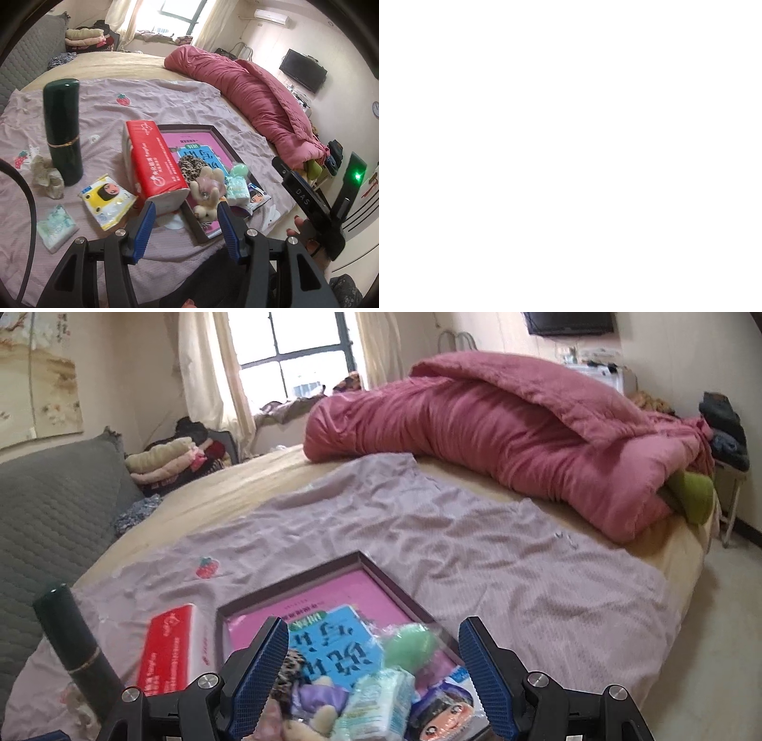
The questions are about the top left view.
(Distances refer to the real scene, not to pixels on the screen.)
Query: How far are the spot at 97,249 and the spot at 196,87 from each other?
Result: From the spot at 97,249 to the spot at 196,87 it is 808 mm.
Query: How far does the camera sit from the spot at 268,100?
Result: Along the camera's viewing axis, the spot at 268,100 is 646 mm out.
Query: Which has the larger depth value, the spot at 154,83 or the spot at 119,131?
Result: Of the two, the spot at 154,83 and the spot at 119,131, the farther is the spot at 154,83.
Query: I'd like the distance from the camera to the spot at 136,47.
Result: The range from the camera to the spot at 136,47 is 1918 mm.
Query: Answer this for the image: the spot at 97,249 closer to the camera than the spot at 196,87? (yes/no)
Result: yes
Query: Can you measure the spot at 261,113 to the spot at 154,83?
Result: The spot at 154,83 lies at a distance from the spot at 261,113 of about 576 mm.
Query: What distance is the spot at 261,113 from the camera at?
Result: The camera is separated from the spot at 261,113 by 666 mm.
